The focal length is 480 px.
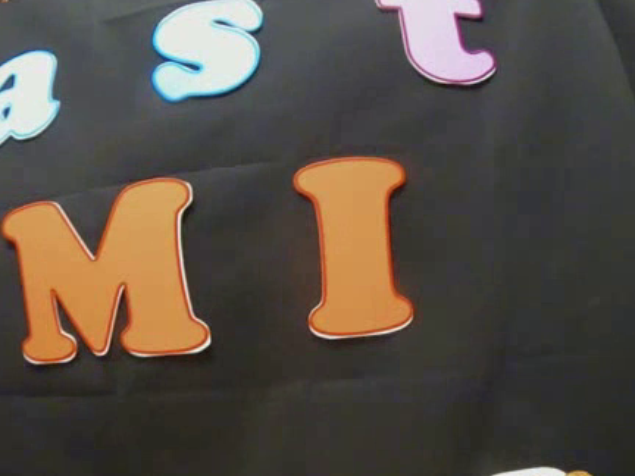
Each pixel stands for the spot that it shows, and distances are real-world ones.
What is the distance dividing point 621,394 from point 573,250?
29.5 centimetres

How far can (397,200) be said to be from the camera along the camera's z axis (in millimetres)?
692

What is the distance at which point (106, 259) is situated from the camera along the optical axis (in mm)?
691

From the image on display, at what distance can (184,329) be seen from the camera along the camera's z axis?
0.681 m

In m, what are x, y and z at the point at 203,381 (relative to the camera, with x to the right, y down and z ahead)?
(-0.178, 0.245, 0.679)

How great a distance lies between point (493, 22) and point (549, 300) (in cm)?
56.0

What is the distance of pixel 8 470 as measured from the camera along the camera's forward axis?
0.679 meters

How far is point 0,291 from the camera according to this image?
0.699 m

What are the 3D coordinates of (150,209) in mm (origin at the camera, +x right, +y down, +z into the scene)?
(-254, -58, 694)

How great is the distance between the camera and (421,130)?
703mm

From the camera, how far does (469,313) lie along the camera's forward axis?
0.670m

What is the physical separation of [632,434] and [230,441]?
2.323 ft

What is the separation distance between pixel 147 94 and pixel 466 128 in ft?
1.666

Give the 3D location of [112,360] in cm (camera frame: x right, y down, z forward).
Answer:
(-33.4, 21.0, 68.5)

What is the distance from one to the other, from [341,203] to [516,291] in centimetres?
30.4

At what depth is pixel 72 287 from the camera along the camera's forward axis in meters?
0.691

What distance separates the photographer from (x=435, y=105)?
70.7 centimetres

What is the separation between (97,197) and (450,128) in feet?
1.848
